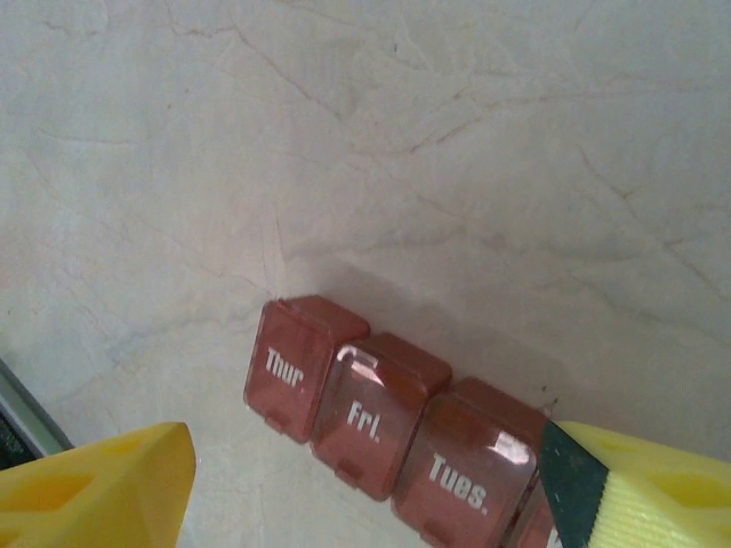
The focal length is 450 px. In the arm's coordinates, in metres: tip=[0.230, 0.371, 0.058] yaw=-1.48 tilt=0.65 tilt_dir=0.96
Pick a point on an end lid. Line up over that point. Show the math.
End lid: at (288, 371)
Where the gripper would land: (414, 409)
Offset right in the picture: about -0.040 m
Offset up in the picture: about 0.005 m
Picture right, in the arm's axes = (cos(yaw), sin(yaw)) = (cos(-1.48), sin(-1.48)) = (0.091, -0.996)
Picture up, in the arm's axes = (-sin(yaw), cos(yaw)) = (0.996, 0.091)
Move = offset right * picture right + offset up * picture up = -0.040 * (0.091, -0.996) + 0.005 * (0.996, 0.091) = (0.001, 0.040) m
New position = tip + move = (0.230, 0.371) + (0.001, 0.040) = (0.231, 0.411) m
Length of the move = sqrt(0.001^2 + 0.040^2) = 0.040 m
Lined up before moving (within 0.02 m)? 0.040 >= 0.02, so no
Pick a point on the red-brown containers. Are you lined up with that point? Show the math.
Red-brown containers: at (377, 428)
Where the gripper would land: (414, 409)
Offset right in the picture: about -0.011 m
Offset up in the picture: about -0.007 m
Picture right, in the arm's axes = (cos(yaw), sin(yaw)) = (cos(-1.48), sin(-1.48)) = (0.091, -0.996)
Picture up, in the arm's axes = (-sin(yaw), cos(yaw)) = (0.996, 0.091)
Move = offset right * picture right + offset up * picture up = -0.011 * (0.091, -0.996) + (-0.007) * (0.996, 0.091) = (-0.008, 0.010) m
New position = tip + move = (0.230, 0.371) + (-0.008, 0.010) = (0.222, 0.381) m
Length of the move = sqrt((-0.008)^2 + 0.010^2) = 0.013 m
Lined up (within 0.02 m)? 0.013 < 0.02, so yes
